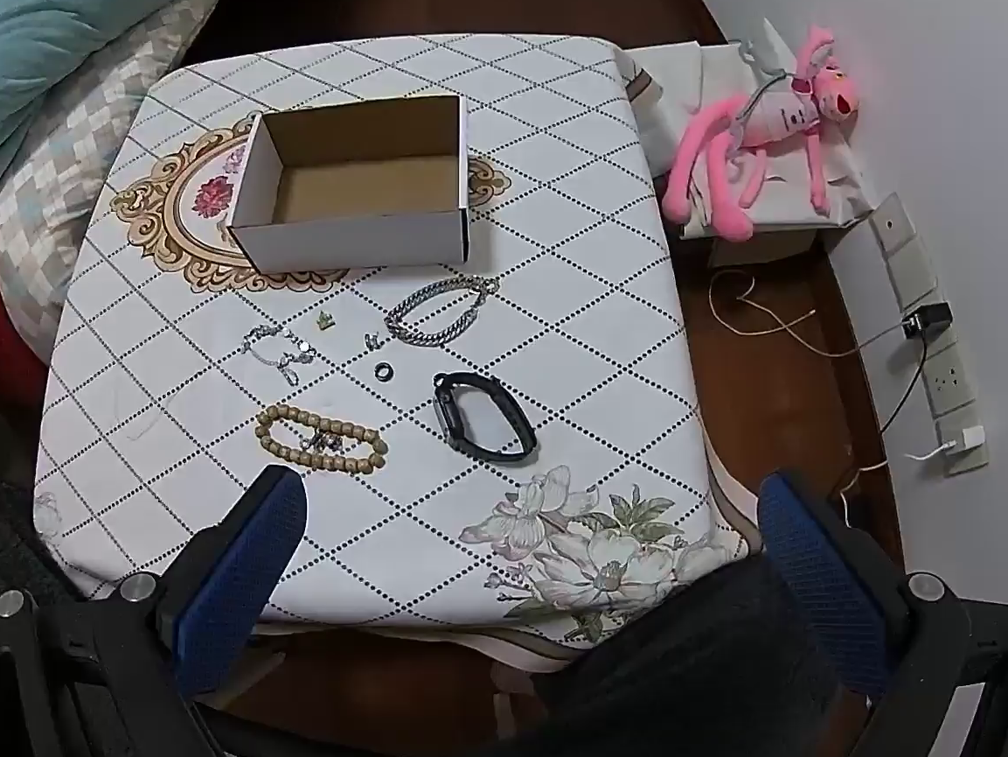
the depth at the white diamond-pattern cloth at (533, 561)?
(A) 33.5 cm
(B) 18.2 cm
Answer:
(A)
the depth at the black watch at (450, 418)?
(A) 36.5 cm
(B) 68.5 cm
Answer:
(A)
the depth at the small cardboard box at (368, 181)?
(A) 82.9 cm
(B) 280.0 cm
(C) 45.1 cm
(D) 152.4 cm
Answer:
(C)
To pick up the black watch at (450, 418), how wide is it across?
(A) 6.1 cm
(B) 11.8 cm
Answer:
(A)
